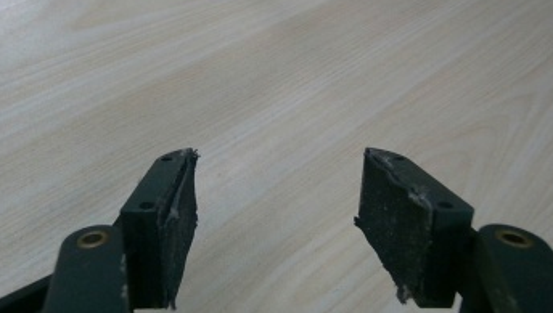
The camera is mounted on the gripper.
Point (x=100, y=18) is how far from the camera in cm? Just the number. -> 18.6
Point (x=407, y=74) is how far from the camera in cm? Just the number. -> 22.0
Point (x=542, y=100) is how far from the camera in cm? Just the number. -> 23.7
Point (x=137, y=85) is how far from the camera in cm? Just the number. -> 17.3
